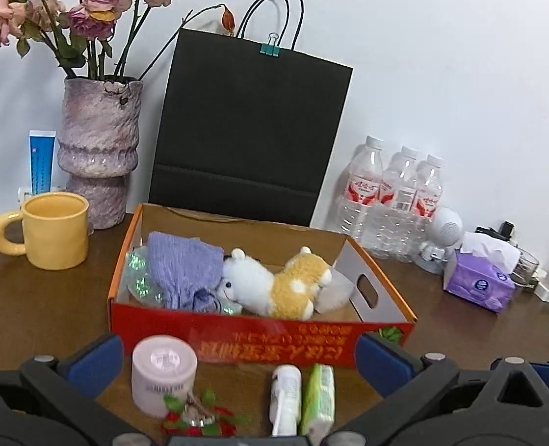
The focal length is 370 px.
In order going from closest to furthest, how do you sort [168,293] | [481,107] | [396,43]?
[168,293] < [396,43] < [481,107]

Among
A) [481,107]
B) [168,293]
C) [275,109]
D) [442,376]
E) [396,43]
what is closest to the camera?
[442,376]

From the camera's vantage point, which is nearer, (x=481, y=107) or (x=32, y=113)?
(x=32, y=113)

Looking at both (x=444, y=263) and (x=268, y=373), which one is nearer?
(x=268, y=373)

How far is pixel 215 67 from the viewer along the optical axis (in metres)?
0.47

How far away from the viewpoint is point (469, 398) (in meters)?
0.08

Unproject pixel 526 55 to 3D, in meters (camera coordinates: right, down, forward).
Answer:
(0.592, -0.395, 0.635)

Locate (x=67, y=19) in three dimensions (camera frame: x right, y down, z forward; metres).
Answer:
(-0.236, -0.248, 0.335)

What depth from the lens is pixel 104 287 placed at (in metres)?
0.42

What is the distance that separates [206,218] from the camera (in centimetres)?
52.9

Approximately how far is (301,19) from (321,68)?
14.9 centimetres

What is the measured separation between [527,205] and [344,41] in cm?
64.2

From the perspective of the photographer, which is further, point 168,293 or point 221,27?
point 221,27

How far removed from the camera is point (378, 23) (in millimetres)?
585

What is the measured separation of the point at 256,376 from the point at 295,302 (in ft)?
0.31

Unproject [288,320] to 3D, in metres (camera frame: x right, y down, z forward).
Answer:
(0.014, 0.092, 0.342)

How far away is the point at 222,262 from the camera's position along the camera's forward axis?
441mm

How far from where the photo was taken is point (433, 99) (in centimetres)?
65.9

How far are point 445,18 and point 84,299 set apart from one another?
0.79 m

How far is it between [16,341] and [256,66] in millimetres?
457

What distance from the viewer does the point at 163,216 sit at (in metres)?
0.51

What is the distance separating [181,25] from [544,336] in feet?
2.94

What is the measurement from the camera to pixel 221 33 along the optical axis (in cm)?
54.7
